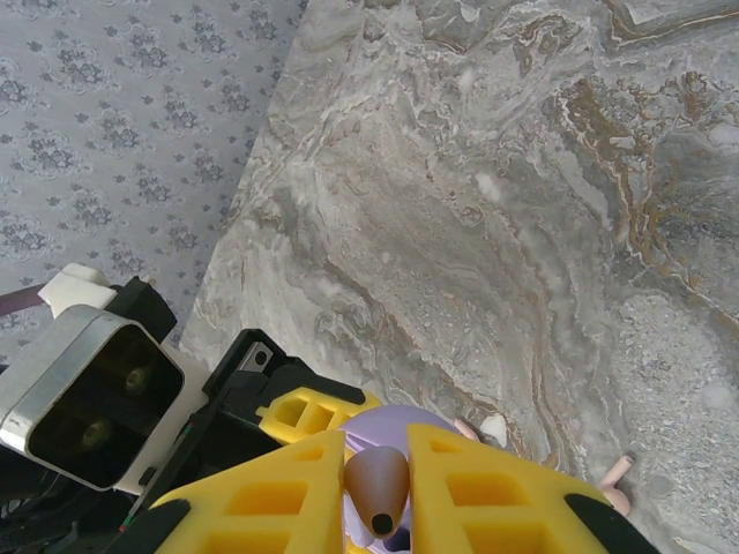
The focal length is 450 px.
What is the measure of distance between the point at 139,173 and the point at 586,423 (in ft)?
2.110

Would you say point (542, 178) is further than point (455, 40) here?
No

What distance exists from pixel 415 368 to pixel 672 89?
0.843ft

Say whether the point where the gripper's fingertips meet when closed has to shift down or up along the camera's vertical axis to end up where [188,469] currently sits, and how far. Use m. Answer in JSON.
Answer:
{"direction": "down", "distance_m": 0.029}

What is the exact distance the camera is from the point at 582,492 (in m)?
0.064

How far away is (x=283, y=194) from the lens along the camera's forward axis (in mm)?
578

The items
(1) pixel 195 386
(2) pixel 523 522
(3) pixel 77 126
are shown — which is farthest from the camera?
(3) pixel 77 126

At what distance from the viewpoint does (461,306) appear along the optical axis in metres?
0.346

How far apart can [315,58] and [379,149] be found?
22.7 centimetres

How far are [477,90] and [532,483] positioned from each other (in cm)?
37.4

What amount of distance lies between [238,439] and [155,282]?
2.041 feet

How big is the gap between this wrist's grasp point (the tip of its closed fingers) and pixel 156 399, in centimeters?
9.0

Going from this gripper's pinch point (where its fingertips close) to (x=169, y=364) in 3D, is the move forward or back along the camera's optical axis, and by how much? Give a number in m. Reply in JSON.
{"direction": "forward", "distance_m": 0.056}

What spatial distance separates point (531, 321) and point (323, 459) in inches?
10.03

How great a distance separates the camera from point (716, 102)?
0.253 metres

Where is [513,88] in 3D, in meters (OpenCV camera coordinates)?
(0.112, -0.149, 0.356)

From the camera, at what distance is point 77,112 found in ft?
1.891

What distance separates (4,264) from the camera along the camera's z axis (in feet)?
1.895

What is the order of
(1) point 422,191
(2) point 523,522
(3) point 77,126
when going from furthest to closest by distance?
(3) point 77,126 > (1) point 422,191 > (2) point 523,522

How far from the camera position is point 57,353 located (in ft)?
0.399

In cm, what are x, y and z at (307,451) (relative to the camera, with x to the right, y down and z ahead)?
(-1.1, 3.1, 8.0)

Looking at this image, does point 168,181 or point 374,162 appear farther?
point 168,181

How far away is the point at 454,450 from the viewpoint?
79 millimetres

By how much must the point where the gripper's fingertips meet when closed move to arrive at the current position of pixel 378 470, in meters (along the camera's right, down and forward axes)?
(0.000, 0.000, -0.011)

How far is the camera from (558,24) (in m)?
0.339

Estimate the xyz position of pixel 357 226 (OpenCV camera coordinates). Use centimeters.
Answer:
(-1.5, -5.0, 45.7)
